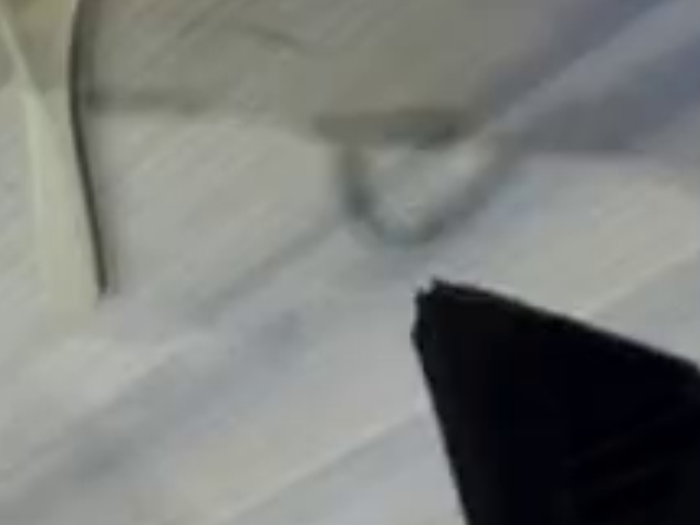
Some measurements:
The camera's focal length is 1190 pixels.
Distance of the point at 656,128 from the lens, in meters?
0.260m
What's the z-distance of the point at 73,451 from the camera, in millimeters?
313mm
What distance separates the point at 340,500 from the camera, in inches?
12.8in
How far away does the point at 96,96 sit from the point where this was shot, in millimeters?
250mm
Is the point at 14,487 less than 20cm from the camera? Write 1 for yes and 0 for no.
0
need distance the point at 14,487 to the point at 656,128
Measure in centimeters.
18.8cm
